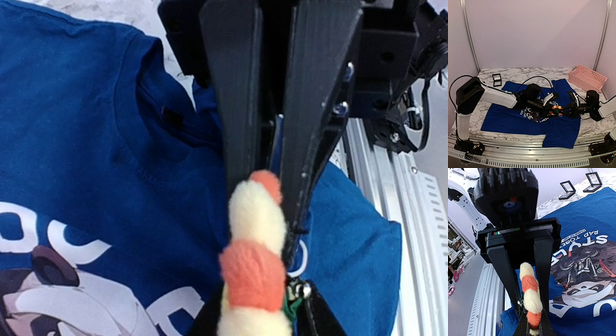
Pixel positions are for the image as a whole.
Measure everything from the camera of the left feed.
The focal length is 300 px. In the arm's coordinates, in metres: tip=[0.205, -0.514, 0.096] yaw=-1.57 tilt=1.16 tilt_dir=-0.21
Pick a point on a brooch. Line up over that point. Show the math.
Brooch: at (253, 275)
Where the gripper would land: (265, 294)
Offset right in the picture ≈ -0.025 m
Offset up in the picture ≈ -0.006 m (measured parallel to the ground, though from here the point appears above the landing spot)
Picture right, in the arm's axes = (cos(yaw), sin(yaw)) = (cos(-1.57), sin(-1.57)) = (0.001, -1.000)
Picture up, in the arm's axes = (-sin(yaw), cos(yaw)) = (1.000, 0.001)
Move = offset right × picture right + offset up × picture up = -0.025 × (0.001, -1.000) + (-0.006) × (1.000, 0.001) = (-0.006, 0.025) m
Target = tip + move = (0.205, -0.514) + (-0.006, 0.025) = (0.199, -0.489) m
Length of the move = √((-0.006)² + 0.025²) = 0.026 m
Lined up before the move (within 0.02 m)? 0.026 ≥ 0.02, so no
